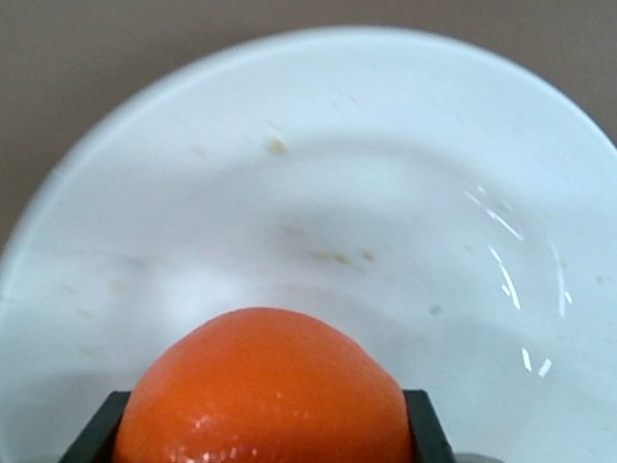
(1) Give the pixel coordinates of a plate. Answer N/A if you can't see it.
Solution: [422, 203]
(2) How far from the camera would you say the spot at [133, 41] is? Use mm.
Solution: 182
